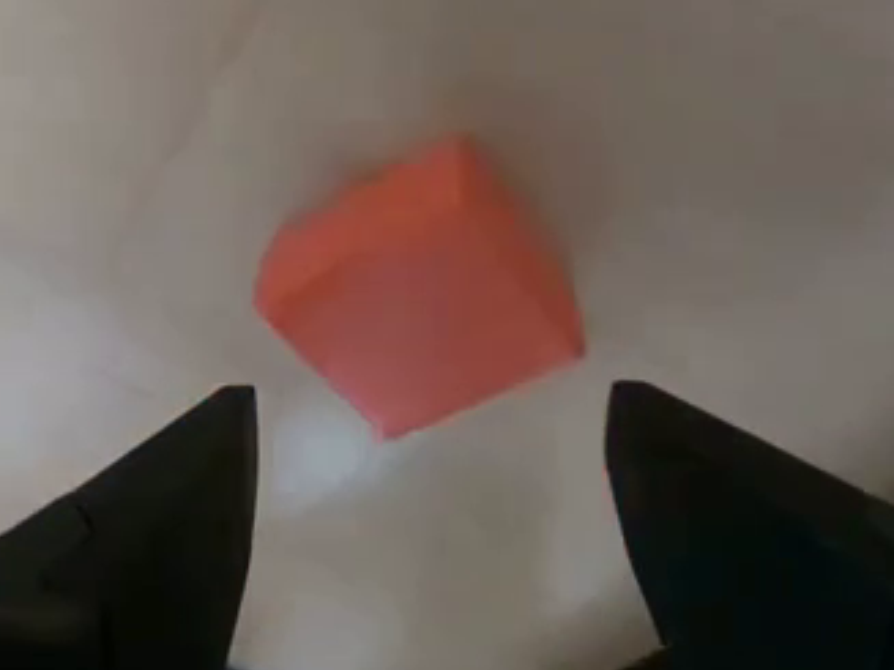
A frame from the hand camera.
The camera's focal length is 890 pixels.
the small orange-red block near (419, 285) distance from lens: 10.5cm
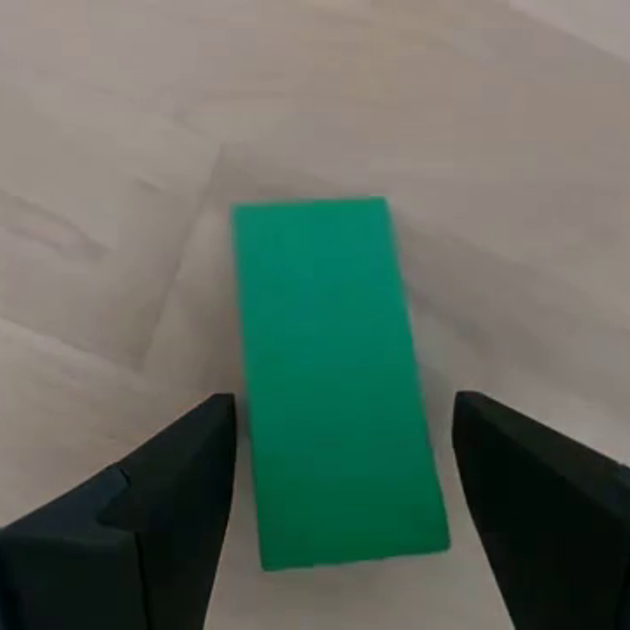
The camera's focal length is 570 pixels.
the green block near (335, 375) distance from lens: 9.2cm
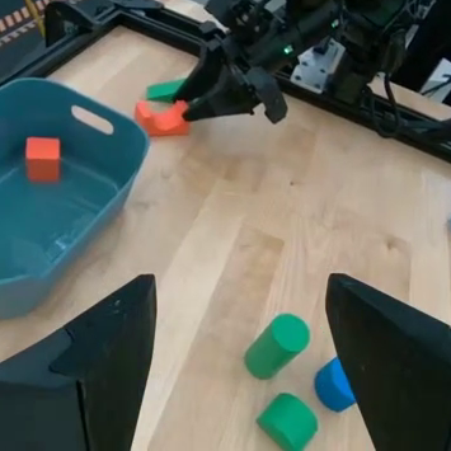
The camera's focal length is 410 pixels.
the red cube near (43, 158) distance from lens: 38.6cm
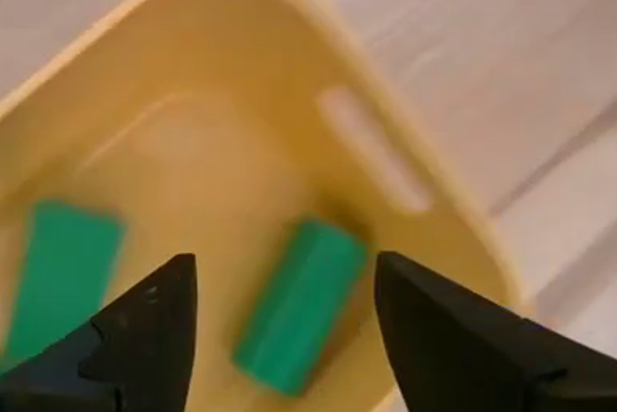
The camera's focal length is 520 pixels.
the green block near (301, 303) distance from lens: 18.5cm
